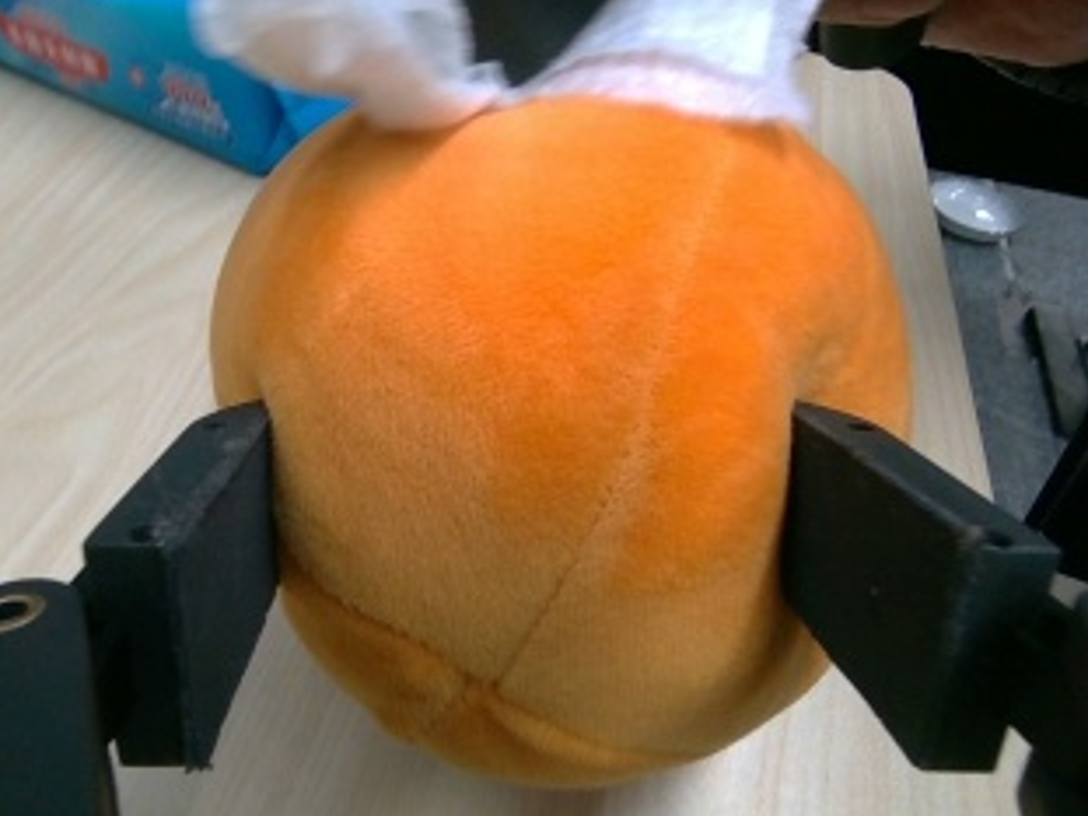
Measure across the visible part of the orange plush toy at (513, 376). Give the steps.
Actual span ≈ 9.7 cm
Endpoints: (219, 391), (907, 357)
Apparent span = sqrt((907 - 219)^2 + (391 - 357)^2) = 689 px
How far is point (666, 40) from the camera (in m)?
0.104
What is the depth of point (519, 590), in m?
0.078
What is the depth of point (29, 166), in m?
0.275
